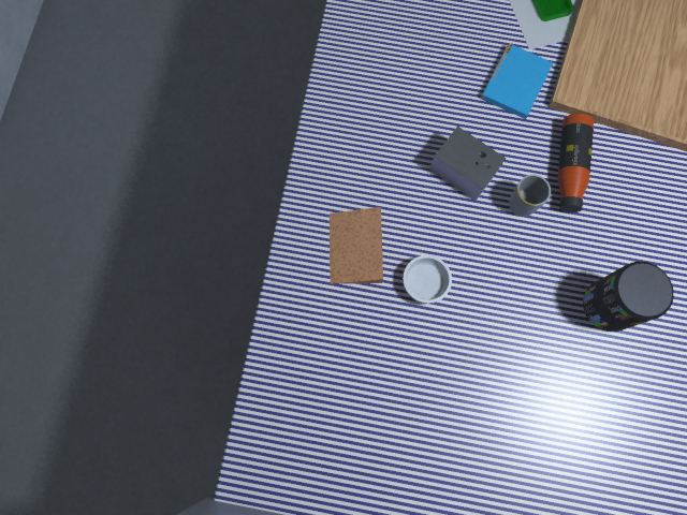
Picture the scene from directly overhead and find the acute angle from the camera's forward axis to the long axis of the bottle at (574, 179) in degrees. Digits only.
7

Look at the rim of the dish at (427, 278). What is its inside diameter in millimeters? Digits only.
59

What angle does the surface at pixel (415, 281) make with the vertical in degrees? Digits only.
90

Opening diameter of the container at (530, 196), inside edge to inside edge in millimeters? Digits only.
41

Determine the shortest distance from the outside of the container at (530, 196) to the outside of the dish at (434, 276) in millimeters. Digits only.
131

